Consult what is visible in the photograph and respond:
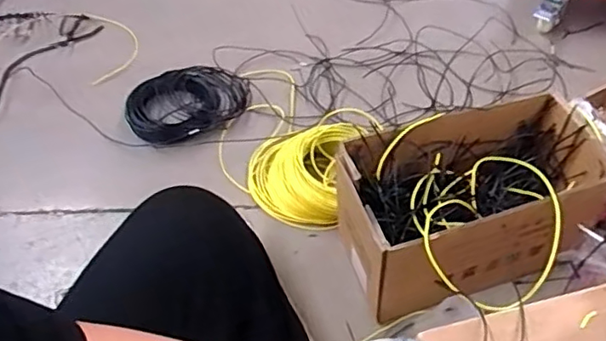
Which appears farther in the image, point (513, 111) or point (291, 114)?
point (291, 114)

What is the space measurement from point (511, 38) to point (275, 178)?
685 mm

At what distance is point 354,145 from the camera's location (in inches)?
37.39

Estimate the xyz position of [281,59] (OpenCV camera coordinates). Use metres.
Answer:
(-0.052, -0.266, 1.400)

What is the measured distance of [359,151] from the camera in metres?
0.96

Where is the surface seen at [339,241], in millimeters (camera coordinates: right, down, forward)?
(67, 131, 1086)

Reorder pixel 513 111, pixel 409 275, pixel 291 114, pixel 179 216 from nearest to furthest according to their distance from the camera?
1. pixel 179 216
2. pixel 409 275
3. pixel 513 111
4. pixel 291 114

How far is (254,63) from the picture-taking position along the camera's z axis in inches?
55.26

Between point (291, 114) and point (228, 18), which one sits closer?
point (291, 114)

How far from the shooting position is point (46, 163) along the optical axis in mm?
1234

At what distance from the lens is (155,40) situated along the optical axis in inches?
60.55

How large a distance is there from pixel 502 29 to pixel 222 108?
0.70m

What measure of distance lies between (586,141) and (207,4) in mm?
1060

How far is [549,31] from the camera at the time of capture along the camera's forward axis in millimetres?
1433

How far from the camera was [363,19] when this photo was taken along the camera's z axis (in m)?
1.56

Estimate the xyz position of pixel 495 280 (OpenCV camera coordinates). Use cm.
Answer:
(33.3, 19.0, 100.2)

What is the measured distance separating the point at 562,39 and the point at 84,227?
118.9 cm

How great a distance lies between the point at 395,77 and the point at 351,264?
1.722 ft

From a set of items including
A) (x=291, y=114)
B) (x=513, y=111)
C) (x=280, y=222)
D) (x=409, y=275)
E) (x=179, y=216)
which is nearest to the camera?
(x=179, y=216)

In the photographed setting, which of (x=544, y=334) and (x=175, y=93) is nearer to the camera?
(x=544, y=334)

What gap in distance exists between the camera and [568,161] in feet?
3.15

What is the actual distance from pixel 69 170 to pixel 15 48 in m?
0.44

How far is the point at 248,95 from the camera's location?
51.68 inches
